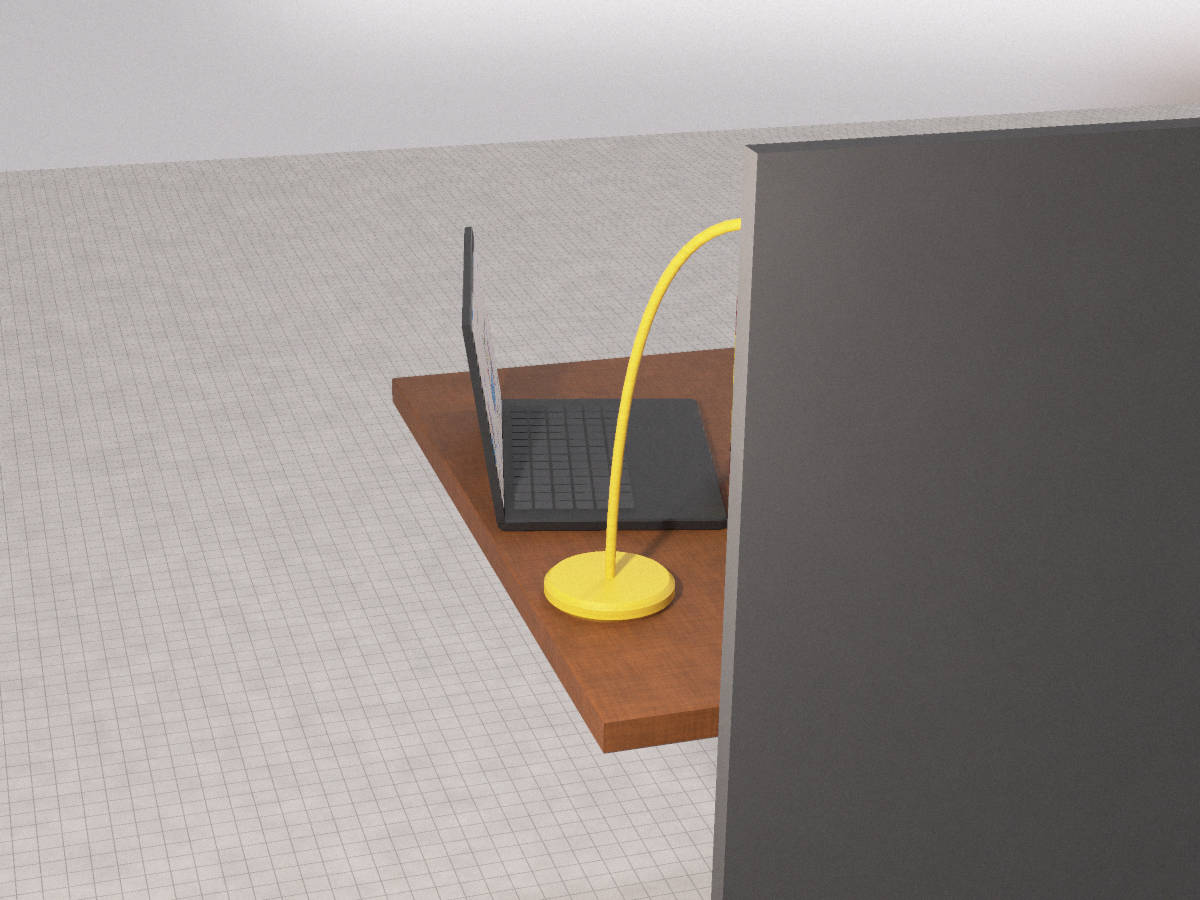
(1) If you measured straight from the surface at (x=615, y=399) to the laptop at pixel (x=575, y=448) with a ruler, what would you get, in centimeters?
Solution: 15 centimetres
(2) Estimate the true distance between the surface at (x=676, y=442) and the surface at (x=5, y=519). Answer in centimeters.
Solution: 200 centimetres
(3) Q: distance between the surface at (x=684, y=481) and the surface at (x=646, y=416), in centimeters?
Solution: 17 centimetres
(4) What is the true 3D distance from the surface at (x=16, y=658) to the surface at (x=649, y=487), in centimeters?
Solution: 161 centimetres
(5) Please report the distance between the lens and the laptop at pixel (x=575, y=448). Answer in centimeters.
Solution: 201 centimetres
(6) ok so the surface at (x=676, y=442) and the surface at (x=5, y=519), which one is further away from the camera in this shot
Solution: The surface at (x=5, y=519)
